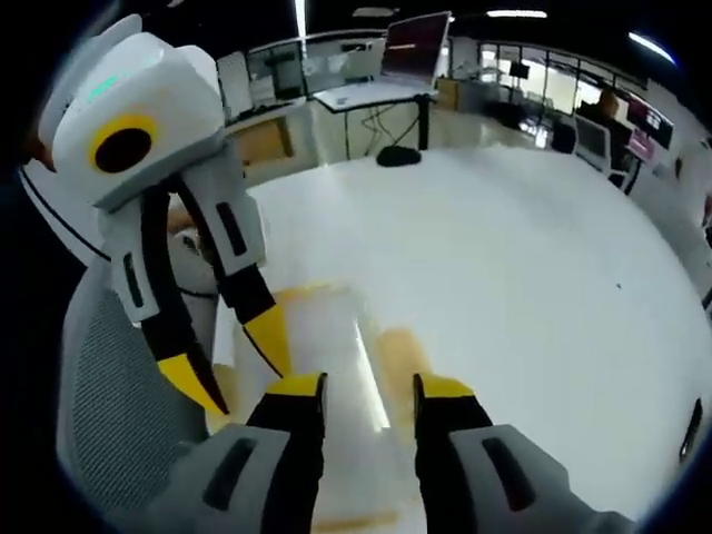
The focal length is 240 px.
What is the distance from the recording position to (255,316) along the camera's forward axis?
0.106 m

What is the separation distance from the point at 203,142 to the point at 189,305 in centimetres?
25.0

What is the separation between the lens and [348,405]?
18.2 centimetres

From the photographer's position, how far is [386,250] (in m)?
0.298

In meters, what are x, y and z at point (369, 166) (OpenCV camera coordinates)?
(0.010, -0.224, 0.471)

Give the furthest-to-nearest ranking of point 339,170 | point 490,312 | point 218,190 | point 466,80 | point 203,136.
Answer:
1. point 466,80
2. point 339,170
3. point 490,312
4. point 218,190
5. point 203,136

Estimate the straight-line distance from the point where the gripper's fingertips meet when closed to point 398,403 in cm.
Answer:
8.1

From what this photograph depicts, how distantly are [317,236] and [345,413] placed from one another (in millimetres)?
236

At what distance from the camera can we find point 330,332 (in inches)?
9.12

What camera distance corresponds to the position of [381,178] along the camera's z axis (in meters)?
0.429

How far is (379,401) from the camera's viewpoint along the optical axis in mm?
183

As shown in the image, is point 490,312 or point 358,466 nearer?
point 358,466

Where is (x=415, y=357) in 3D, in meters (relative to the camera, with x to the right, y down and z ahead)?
(0.047, 0.081, 0.206)

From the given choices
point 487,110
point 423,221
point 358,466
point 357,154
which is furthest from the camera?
point 487,110

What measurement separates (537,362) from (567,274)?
0.509 ft

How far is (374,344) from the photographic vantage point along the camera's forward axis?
21.9 cm

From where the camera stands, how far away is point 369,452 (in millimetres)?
153

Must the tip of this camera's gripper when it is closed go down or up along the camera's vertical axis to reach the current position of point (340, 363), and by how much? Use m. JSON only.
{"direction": "down", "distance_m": 0.032}

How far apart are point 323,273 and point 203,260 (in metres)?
0.184

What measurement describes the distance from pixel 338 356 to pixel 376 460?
0.105 meters

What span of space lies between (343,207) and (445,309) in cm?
23.2

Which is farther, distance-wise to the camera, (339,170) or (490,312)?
(339,170)

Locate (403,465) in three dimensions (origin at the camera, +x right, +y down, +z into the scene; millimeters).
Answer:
(31, 159, 142)

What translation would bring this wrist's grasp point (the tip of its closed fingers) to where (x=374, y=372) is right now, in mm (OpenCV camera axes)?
(-3, 37, 73)

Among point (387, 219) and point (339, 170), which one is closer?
point (387, 219)

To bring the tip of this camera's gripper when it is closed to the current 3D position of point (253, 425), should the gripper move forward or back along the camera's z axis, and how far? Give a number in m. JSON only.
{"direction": "back", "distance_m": 0.070}

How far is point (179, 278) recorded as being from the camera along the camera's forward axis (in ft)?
0.749
